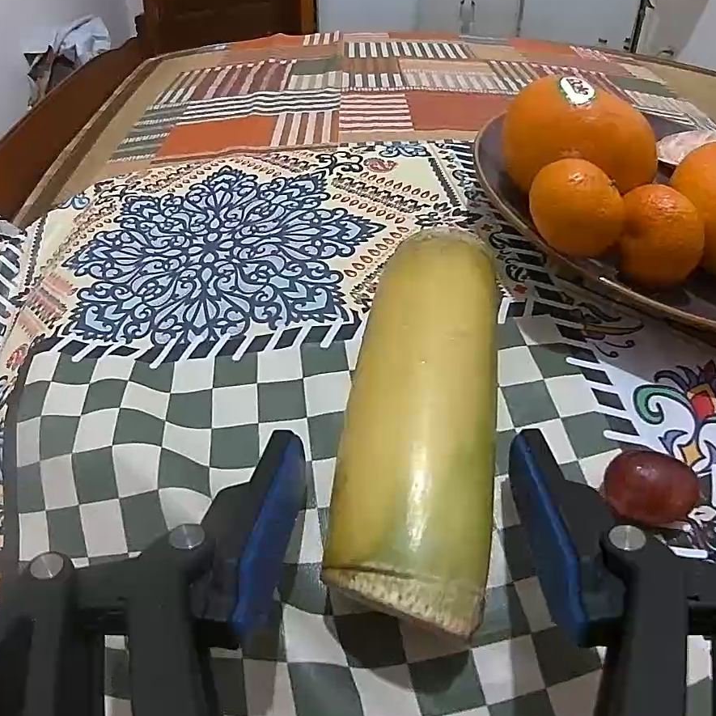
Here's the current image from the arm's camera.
Q1. How broad is the long yellow stalk? Give it in mm.
A1. 35 mm wide.

Q2. Tell me how far it is between the tablecloth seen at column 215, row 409 and the long yellow stalk seen at column 421, row 434. Give it in mm.
A2. They're about 75 mm apart.

